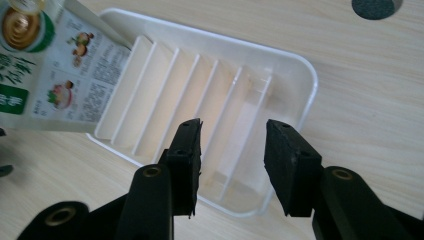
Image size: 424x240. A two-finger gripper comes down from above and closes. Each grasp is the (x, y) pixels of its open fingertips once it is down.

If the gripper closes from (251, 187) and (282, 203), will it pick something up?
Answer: Yes

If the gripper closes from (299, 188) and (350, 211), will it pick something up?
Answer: No

